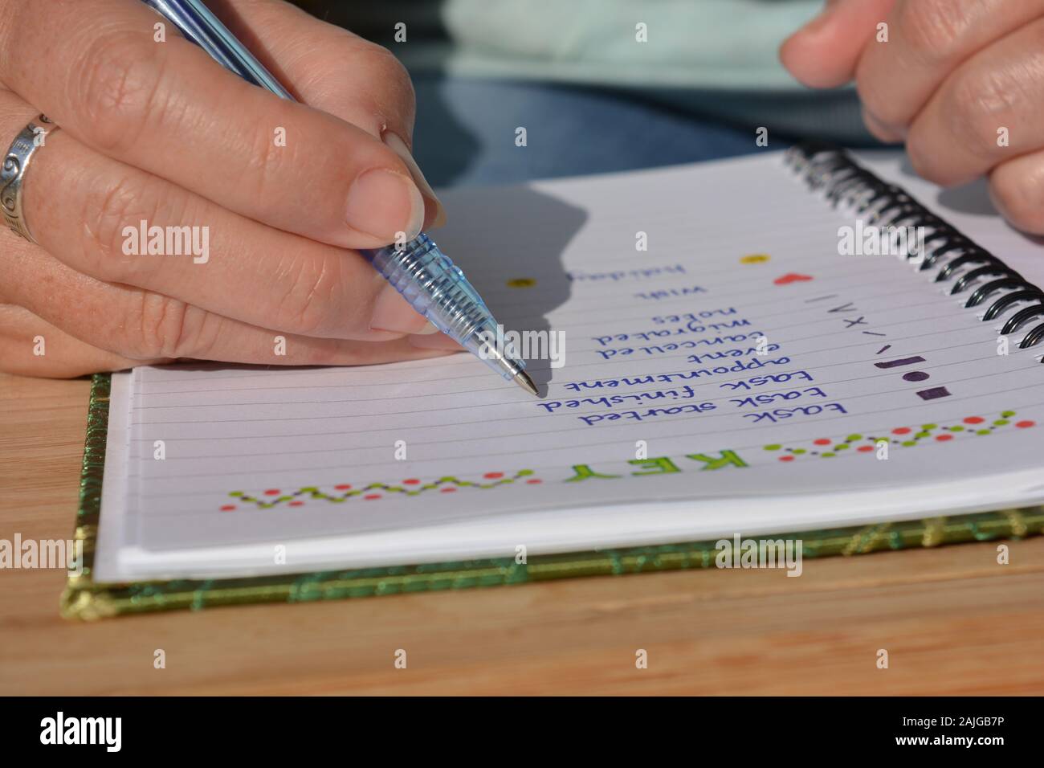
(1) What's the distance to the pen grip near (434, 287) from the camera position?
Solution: 26.9 cm.
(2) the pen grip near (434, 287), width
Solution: 1.0 cm.
